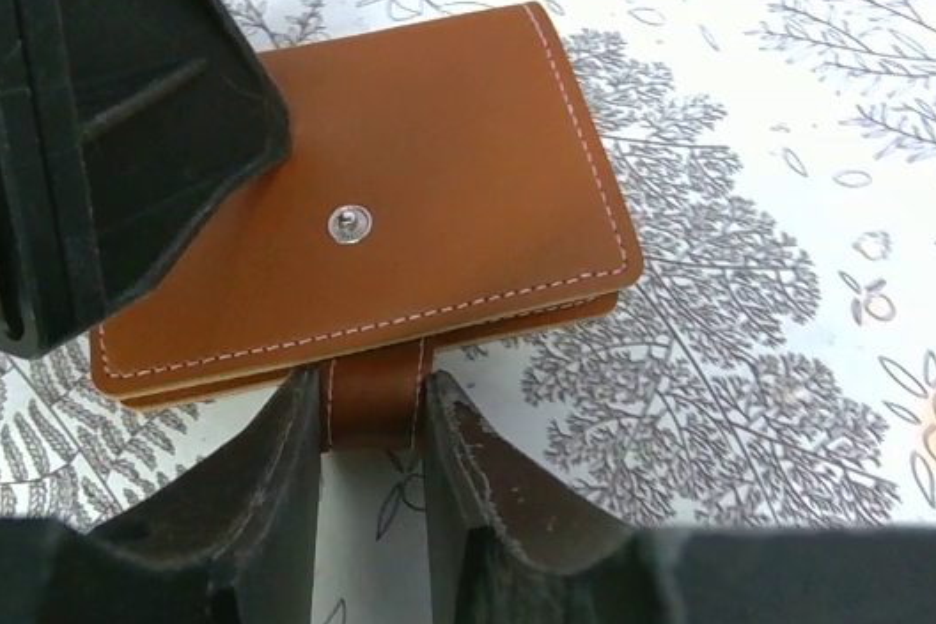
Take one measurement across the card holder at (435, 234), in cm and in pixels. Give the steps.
True span ≈ 8.7 cm
Opposite edges: (315, 45), (391, 445)
Span in the image = √((391 - 315)² + (445 - 45)²) = 407 px
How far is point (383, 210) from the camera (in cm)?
14.8
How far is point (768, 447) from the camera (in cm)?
14.5
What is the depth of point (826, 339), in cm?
15.2
